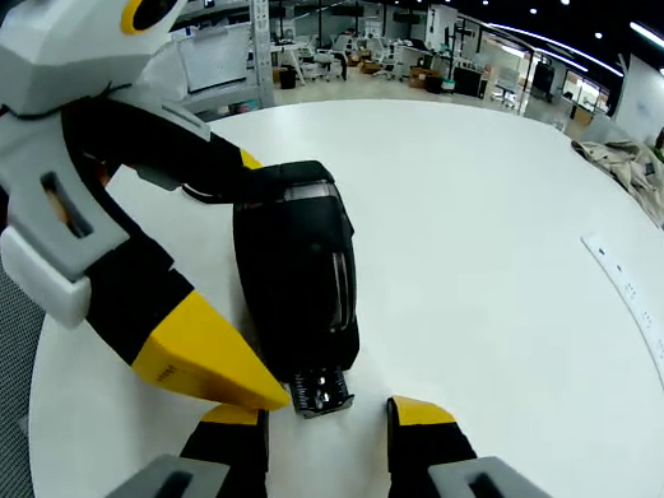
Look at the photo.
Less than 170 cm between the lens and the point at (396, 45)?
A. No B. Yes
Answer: A.
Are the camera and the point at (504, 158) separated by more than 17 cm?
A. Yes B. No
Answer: A.
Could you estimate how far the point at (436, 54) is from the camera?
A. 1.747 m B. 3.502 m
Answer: B.
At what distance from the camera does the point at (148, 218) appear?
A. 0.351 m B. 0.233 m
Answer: B.
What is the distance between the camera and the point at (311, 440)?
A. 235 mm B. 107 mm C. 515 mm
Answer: B.
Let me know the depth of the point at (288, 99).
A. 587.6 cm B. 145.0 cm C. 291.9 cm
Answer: C.
